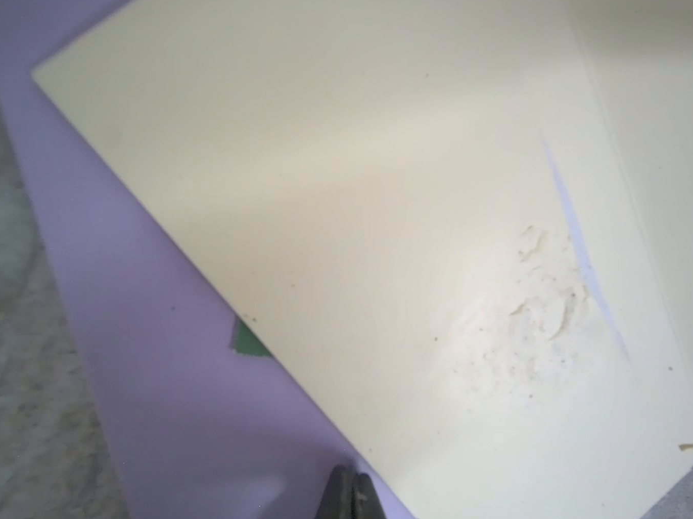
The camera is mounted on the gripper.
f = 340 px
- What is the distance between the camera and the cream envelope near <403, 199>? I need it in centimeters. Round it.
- 9 centimeters from the camera.
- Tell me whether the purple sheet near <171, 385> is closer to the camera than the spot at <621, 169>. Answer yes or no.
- Yes.
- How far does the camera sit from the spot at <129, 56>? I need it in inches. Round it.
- That's 3 inches.
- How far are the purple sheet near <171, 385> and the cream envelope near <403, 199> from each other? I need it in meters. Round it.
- approx 0.07 meters
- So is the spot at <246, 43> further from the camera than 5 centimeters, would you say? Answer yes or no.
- Yes.
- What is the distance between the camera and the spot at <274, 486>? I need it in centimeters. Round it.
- 8 centimeters, roughly.
